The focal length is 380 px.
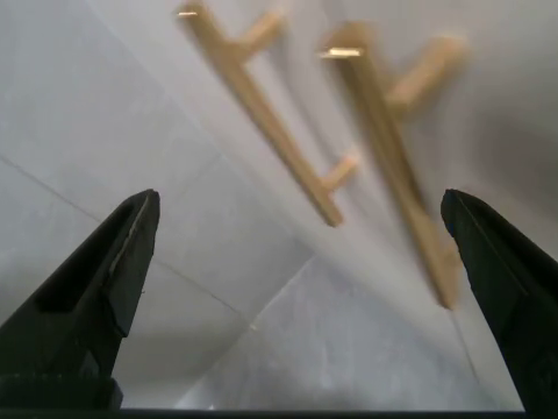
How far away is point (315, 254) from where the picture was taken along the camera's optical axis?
34.51 inches

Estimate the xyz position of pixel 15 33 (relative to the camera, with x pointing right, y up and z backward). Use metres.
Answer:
(-0.305, 0.204, -0.436)

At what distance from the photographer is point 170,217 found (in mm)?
643

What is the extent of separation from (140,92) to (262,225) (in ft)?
1.12

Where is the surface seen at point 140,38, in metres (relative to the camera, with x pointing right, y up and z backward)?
(-0.171, 0.210, -0.467)

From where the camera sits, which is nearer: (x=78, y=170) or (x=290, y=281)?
(x=78, y=170)

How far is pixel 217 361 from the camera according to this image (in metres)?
0.89

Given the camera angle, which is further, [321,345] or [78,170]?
[321,345]

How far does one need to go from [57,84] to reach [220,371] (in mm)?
695

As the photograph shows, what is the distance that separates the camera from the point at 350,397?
0.69 meters

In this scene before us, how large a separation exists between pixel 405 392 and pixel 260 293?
0.35 metres

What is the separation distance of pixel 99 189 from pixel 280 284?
45.4 centimetres

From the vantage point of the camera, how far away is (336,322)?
2.531 feet

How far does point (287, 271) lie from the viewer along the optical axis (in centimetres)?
85.9

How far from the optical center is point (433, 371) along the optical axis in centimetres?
63.2

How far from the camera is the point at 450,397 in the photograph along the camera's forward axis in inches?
23.70

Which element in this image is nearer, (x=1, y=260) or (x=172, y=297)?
(x=1, y=260)
